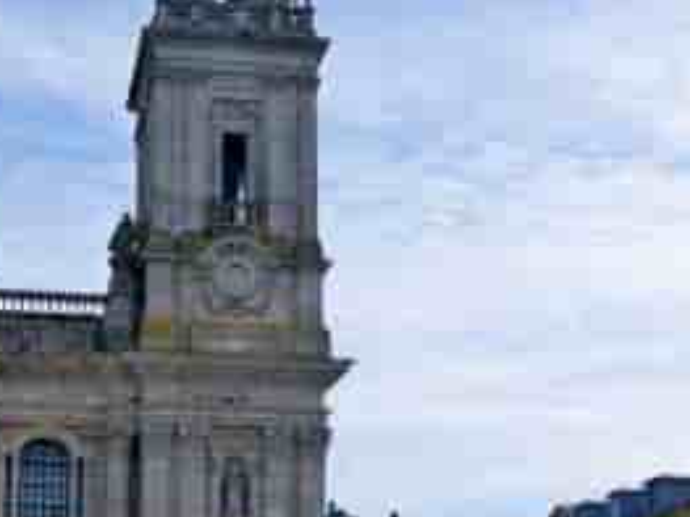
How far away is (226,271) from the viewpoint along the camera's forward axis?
41171 millimetres

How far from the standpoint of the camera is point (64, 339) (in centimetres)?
4086

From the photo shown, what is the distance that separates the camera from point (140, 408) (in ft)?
131

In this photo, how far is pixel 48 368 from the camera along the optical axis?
39.9 m

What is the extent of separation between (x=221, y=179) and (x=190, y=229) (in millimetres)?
1804

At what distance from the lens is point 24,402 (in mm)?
39730

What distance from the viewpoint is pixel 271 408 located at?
132ft

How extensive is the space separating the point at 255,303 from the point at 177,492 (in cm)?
530

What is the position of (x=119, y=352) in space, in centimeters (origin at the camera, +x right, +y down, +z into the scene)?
(-569, 237, 4029)

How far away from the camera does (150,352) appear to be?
39967 millimetres

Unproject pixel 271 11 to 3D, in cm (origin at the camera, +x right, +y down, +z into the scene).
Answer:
(-199, -655, 4347)

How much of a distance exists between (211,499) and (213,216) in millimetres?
7407

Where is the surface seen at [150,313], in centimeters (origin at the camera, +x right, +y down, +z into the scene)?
(-491, 138, 4047)

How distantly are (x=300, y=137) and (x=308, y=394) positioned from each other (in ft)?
23.1

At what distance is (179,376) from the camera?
39993mm

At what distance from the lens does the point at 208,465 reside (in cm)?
3968
